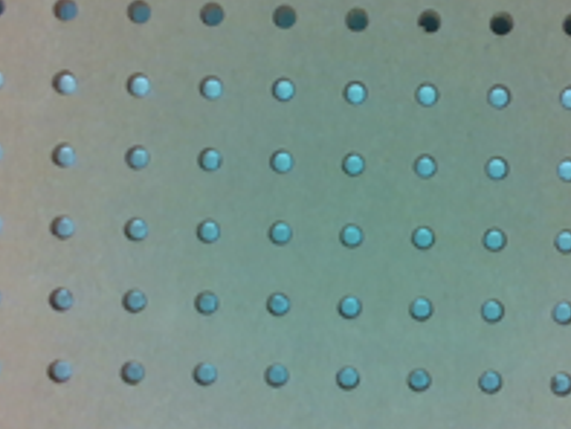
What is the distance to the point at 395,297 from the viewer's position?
31.3 cm

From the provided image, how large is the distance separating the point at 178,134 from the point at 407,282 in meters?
0.097

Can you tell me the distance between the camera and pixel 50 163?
32.4 centimetres

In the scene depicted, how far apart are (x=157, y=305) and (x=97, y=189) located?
4.6 centimetres

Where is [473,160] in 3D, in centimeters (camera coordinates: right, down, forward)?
(6.7, -1.9, 31.1)

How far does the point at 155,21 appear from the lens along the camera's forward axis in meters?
0.320

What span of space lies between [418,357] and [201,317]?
0.258ft

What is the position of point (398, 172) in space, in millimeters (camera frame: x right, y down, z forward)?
(40, -15, 313)

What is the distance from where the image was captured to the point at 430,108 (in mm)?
312

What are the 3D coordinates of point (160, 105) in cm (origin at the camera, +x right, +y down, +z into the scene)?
(-4.4, -3.8, 32.0)

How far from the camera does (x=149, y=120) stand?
1.051 feet

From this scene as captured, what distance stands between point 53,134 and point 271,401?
122 mm

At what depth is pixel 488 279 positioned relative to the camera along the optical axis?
1.019 feet

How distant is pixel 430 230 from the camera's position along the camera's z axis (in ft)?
1.028

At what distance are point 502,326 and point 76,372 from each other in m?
0.152

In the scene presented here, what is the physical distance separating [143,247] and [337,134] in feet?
0.261

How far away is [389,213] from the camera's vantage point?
31.3 centimetres

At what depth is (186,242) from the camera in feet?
1.048
